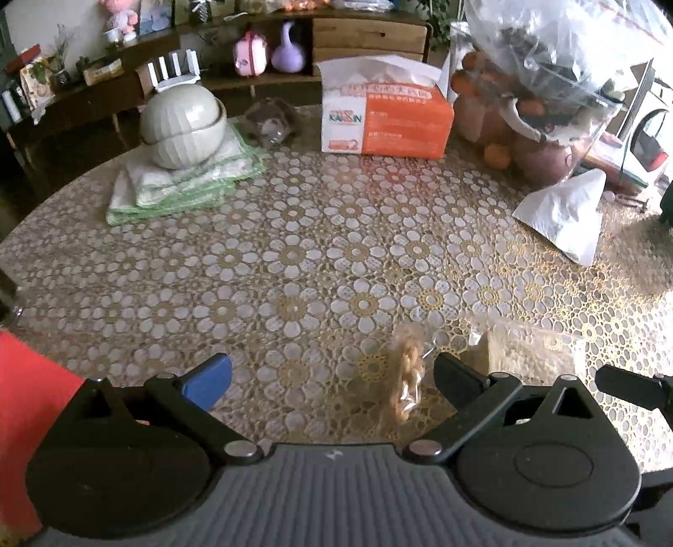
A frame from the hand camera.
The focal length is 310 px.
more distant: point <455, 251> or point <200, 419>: Point <455, 251>
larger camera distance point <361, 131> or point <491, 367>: Point <361, 131>
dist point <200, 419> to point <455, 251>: 22.8 centimeters
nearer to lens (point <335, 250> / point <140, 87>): Point <335, 250>
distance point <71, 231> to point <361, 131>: 32.8 centimeters
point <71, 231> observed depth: 25.2 centimeters
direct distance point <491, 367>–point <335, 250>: 14.1 centimeters
